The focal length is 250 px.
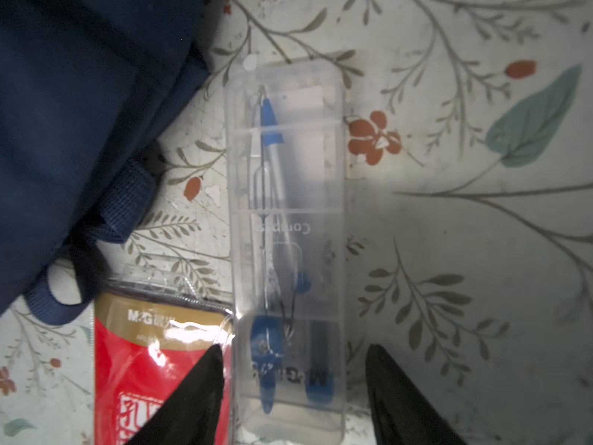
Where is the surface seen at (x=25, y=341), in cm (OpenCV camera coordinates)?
(-16.0, 6.6, 15.0)

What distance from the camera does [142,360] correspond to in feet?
0.39

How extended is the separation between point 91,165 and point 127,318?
0.244ft

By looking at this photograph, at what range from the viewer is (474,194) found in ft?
0.28

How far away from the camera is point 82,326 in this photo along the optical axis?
0.454 feet

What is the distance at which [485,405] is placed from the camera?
0.09 meters

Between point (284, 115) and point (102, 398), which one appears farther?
point (102, 398)

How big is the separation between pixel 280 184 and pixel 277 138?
0.69 inches

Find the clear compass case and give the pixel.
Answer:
[288,212]

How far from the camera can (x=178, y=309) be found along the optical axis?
11.5 cm

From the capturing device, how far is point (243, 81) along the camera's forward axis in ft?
0.34

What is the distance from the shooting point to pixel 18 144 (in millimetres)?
66

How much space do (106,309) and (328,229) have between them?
11.4 cm

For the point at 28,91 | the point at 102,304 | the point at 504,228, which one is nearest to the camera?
the point at 28,91

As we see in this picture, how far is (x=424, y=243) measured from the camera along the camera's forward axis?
0.300ft

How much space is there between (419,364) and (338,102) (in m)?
0.10

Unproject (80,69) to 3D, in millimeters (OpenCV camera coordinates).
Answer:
(-60, -40, 69)

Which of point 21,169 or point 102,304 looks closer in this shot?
point 21,169
